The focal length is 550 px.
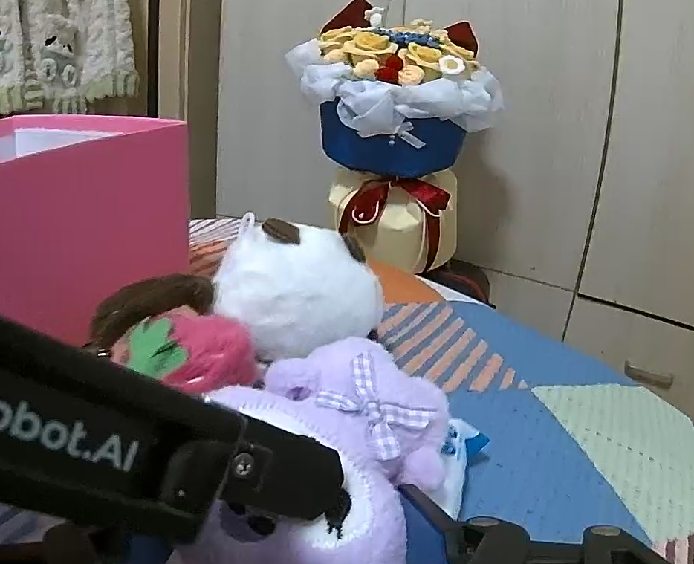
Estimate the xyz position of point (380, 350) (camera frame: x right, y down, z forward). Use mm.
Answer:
(11, 22, 177)

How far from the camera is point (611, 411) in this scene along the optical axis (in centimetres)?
29.0

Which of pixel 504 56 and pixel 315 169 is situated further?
pixel 315 169

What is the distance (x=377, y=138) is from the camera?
0.68 metres

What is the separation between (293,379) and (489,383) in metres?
0.16

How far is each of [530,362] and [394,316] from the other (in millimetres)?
95

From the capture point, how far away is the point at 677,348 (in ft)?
2.79

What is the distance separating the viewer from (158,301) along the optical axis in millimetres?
233

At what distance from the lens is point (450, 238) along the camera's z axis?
0.81m

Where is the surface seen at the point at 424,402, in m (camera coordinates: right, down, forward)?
(0.024, 0.035, 0.163)

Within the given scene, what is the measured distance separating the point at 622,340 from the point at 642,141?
1.120ft

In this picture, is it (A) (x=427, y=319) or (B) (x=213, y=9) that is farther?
(B) (x=213, y=9)

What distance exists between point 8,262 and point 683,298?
947mm

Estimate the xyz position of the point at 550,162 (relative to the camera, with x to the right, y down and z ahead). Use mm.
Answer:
(329, -201, 846)

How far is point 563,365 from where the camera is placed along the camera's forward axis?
33.5cm

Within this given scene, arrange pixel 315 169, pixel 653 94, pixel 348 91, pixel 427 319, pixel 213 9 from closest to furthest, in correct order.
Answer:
pixel 427 319 < pixel 348 91 < pixel 653 94 < pixel 315 169 < pixel 213 9

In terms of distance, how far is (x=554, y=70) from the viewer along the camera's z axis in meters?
0.80

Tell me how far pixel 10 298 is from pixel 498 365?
10.48 inches

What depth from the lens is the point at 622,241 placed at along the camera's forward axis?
83.8 cm

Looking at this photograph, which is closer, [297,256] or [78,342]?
[297,256]

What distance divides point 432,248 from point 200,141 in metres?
0.71

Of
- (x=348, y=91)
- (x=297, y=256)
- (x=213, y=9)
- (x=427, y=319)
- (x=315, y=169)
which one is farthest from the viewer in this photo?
(x=213, y=9)

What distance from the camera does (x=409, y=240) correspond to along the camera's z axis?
2.475 feet
